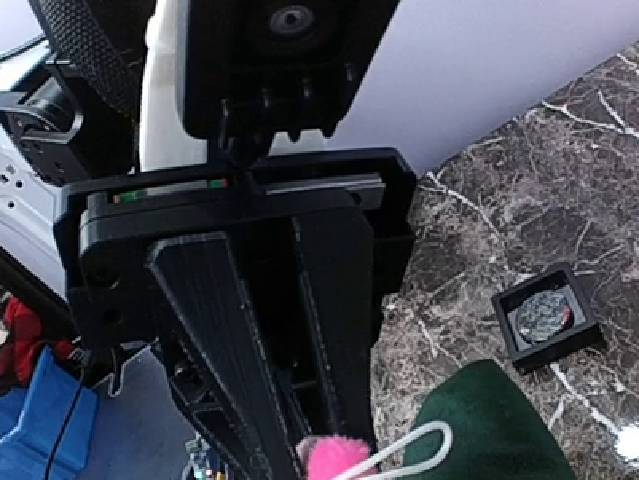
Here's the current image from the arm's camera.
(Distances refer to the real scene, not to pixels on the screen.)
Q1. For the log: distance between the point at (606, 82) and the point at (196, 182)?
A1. about 0.564 m

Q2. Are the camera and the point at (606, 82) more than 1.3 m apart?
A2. no

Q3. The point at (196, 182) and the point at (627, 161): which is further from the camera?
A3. the point at (627, 161)

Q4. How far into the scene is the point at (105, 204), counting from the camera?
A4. about 0.130 m

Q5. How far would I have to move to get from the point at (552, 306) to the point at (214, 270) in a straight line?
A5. about 0.326 m

